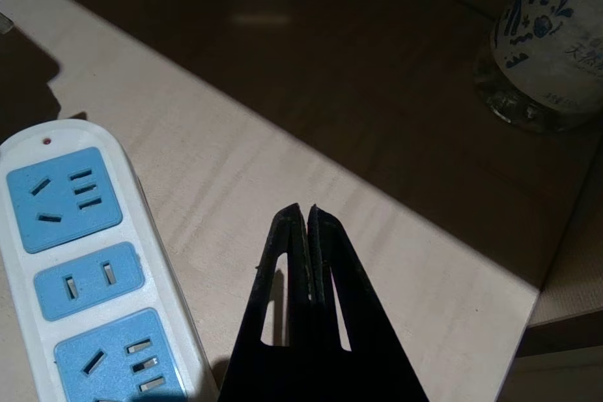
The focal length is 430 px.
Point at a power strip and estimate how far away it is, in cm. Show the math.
Position in the image: (115, 352)
Edge pixels: (18, 316), (173, 275)
Apparent size = sqrt((173 - 18)^2 + (316 - 275)^2) = 160 px
Real size: about 5.1 cm
Depth = focal length * real size / apparent size = 430 * 5.1 / 160 = 13.7 cm
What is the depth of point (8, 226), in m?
0.147
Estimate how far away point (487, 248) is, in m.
0.192
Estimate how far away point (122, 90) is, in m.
0.210
